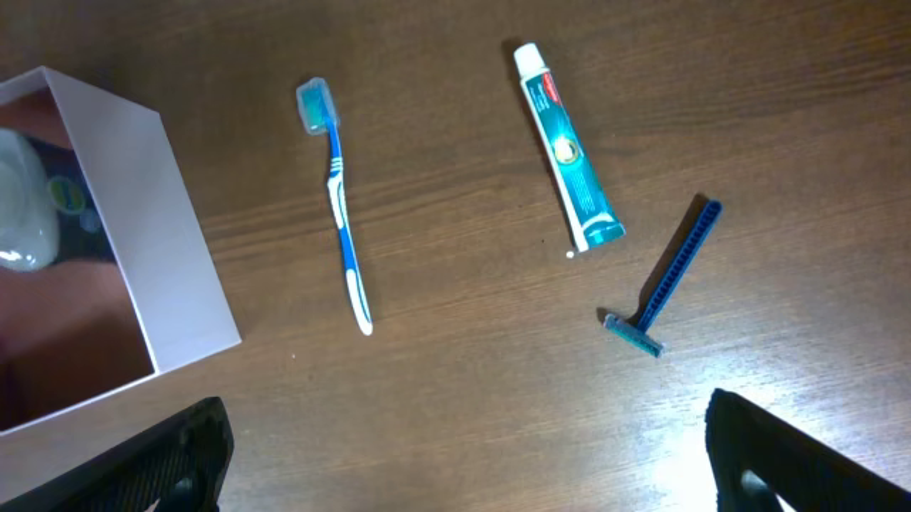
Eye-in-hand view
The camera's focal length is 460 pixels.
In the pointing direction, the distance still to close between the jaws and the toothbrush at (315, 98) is 280 mm.
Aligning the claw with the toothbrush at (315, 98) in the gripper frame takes 101 mm left and 35 mm up.
